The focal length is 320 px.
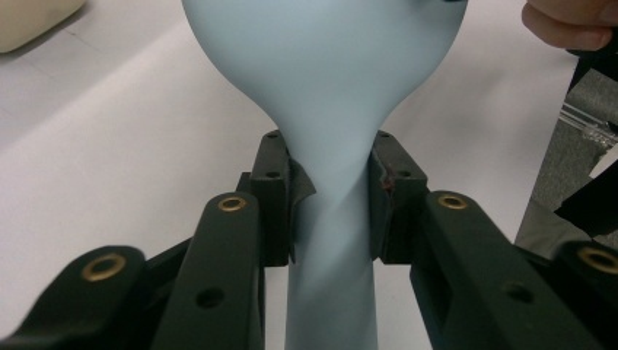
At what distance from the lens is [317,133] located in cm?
8.6

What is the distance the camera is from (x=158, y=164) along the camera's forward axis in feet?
0.570

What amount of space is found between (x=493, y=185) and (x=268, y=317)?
0.490ft

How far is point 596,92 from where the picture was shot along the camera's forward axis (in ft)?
3.711

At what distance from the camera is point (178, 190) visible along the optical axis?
0.169m

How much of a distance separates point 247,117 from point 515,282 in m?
0.166

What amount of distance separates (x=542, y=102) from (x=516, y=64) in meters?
0.036

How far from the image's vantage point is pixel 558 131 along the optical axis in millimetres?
1046

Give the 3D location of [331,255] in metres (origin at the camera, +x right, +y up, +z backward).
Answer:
(0.006, -0.022, -0.087)

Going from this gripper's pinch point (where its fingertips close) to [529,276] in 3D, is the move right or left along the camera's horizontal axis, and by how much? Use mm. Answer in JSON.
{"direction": "right", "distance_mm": 33}

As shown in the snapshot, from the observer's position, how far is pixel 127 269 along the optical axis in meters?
0.056

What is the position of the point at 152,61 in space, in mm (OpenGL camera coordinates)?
(-100, 73, -201)

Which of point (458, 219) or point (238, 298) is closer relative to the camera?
point (238, 298)

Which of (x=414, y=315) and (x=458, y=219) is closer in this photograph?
(x=458, y=219)

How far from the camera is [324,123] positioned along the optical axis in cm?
8.5

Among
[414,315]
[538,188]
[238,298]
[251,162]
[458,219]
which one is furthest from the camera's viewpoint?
[538,188]

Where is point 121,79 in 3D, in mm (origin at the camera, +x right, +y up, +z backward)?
(-116, 59, -194)

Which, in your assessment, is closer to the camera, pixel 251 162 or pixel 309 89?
pixel 309 89

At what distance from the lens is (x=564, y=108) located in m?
1.088

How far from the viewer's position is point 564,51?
0.811ft

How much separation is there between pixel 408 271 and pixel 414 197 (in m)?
0.099

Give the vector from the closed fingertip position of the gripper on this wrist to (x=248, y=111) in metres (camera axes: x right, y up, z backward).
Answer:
(-0.042, 0.034, -0.086)

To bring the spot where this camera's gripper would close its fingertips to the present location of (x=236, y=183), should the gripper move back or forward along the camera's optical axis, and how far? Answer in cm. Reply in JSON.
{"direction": "forward", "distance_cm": 6.6}

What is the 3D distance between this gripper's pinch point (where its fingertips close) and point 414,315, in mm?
99

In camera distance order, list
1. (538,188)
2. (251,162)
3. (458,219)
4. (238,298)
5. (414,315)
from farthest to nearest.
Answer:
1. (538,188)
2. (251,162)
3. (414,315)
4. (458,219)
5. (238,298)

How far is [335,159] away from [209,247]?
0.143 ft

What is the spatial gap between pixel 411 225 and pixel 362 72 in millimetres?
40
